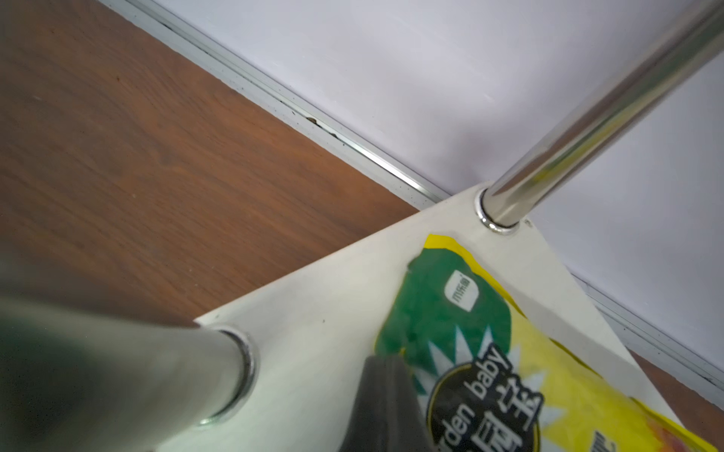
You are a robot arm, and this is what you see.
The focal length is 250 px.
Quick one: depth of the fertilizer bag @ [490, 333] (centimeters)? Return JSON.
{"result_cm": 11.1}

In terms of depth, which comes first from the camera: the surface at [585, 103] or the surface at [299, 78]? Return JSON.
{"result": "surface at [585, 103]"}

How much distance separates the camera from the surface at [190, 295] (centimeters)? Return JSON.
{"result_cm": 16.4}

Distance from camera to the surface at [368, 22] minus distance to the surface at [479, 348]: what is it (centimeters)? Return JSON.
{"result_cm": 4.1}

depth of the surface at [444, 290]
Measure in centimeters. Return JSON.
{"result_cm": 11.8}

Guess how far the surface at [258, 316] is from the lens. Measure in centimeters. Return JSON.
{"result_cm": 10.0}

